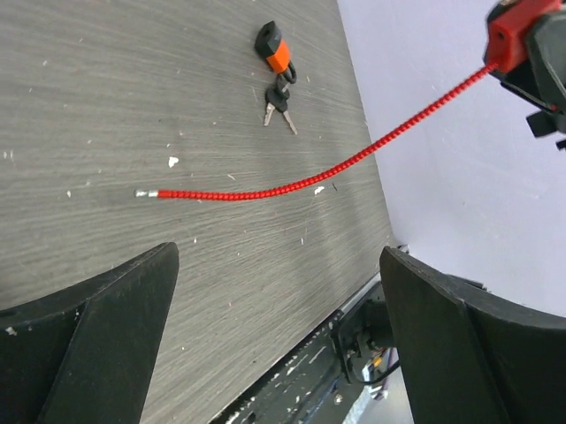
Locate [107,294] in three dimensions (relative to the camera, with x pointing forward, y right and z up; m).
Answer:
(0.090, -0.046, -0.021)

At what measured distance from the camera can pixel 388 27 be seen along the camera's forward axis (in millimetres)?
691

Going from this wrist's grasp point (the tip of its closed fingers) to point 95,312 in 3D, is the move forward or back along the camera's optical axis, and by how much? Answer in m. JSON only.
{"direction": "back", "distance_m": 0.066}

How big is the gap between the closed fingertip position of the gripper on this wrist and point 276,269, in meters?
0.201

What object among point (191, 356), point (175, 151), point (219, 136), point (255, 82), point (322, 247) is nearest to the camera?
point (191, 356)

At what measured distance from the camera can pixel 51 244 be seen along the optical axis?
0.184 meters

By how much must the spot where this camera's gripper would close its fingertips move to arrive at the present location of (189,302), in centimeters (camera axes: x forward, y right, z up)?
(10.2, -6.6, -4.8)

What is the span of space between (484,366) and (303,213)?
0.344 m

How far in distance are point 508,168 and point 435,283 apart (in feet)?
2.134

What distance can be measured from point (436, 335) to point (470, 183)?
65.4 cm

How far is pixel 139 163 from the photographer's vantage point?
239mm

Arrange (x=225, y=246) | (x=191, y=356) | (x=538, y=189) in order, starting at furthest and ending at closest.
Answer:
(x=538, y=189), (x=225, y=246), (x=191, y=356)

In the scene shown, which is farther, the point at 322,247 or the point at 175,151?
the point at 322,247

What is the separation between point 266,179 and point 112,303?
0.916 ft

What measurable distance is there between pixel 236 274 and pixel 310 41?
0.411 m

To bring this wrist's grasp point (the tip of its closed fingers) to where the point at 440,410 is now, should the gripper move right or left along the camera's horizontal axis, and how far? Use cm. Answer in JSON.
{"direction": "right", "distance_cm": 4.5}

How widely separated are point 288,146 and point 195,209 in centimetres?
17.9

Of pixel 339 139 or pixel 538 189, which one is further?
pixel 538 189

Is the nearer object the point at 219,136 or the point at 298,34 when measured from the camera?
the point at 219,136

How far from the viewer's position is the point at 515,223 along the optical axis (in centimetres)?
63.4

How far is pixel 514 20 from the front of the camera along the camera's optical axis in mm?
195

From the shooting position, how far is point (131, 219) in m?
0.226

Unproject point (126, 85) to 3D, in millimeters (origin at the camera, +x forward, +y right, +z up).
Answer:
(242, -111, 91)

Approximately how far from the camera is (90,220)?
0.204 m

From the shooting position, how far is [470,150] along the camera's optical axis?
65.2 centimetres

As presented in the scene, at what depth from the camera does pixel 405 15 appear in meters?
0.673

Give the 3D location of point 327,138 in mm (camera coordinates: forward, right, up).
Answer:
(517, 66, 113)
